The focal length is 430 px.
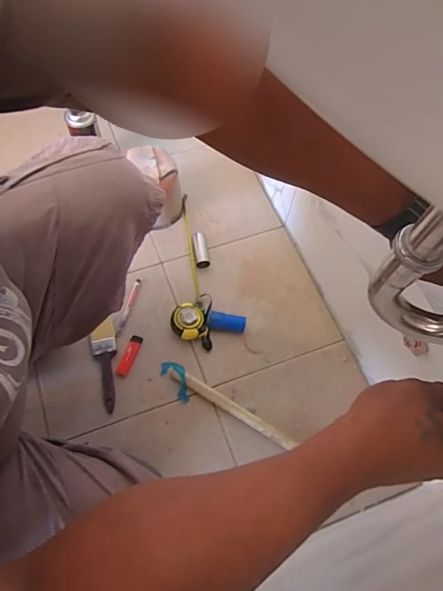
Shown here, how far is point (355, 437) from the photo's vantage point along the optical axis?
11.98 inches

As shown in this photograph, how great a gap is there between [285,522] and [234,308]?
0.642 m

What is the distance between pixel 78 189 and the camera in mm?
524

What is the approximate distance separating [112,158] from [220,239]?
0.462 m

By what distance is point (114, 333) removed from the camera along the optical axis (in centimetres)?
87.6

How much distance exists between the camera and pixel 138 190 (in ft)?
1.847

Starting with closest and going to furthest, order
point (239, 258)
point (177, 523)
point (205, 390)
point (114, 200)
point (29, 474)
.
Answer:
point (177, 523) < point (29, 474) < point (114, 200) < point (205, 390) < point (239, 258)

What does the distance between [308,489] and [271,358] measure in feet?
1.907

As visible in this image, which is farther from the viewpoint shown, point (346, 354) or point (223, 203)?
point (223, 203)

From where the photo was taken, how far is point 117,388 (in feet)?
2.741

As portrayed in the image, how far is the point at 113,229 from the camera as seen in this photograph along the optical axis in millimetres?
553

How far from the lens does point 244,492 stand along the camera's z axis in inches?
11.47

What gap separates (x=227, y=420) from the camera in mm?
805

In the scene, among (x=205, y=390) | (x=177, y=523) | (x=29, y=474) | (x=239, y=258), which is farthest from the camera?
(x=239, y=258)

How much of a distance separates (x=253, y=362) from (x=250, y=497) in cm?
58.1

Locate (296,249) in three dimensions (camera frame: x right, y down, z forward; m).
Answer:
(0.171, -0.106, 0.979)

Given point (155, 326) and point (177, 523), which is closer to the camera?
point (177, 523)

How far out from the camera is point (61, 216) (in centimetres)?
51.5

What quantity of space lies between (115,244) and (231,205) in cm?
53.0

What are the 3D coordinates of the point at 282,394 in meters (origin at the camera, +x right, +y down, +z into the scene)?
(0.123, 0.198, 0.862)

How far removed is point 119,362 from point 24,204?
1.387 ft

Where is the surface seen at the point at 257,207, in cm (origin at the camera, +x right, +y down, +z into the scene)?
(8.8, -21.4, 104.5)

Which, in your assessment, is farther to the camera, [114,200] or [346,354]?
[346,354]
